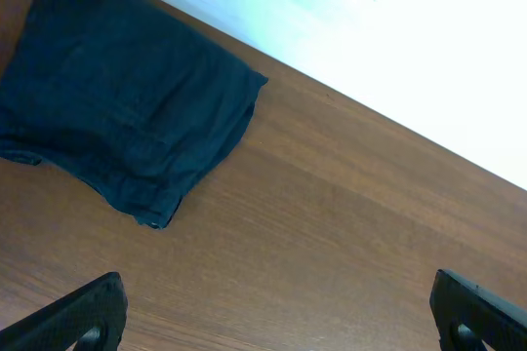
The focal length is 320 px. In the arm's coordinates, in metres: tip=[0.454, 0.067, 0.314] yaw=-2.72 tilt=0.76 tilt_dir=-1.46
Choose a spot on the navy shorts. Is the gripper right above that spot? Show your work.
Navy shorts: pixel (114, 107)
Spot straight below the gripper: (206, 267)
Error right in the picture ≈ -0.121 m
Error up in the picture ≈ 0.178 m
Picture right, in the arm's axes = (cos(yaw), sin(yaw)) = (cos(-2.72), sin(-2.72)) = (-0.912, -0.409)
Picture up, in the arm's axes = (-sin(yaw), cos(yaw)) = (0.409, -0.912)
Move = error right × picture right + error up × picture up = -0.121 × (-0.912, -0.409) + 0.178 × (0.409, -0.912) = (0.183, -0.113) m
New position = tip + move = (0.454, 0.067) + (0.183, -0.113) = (0.637, -0.046) m
Length of the move = √(0.183² + (-0.113)²) = 0.215 m
Lined up (within 0.02 m)? 0.215 ≥ 0.02, so no
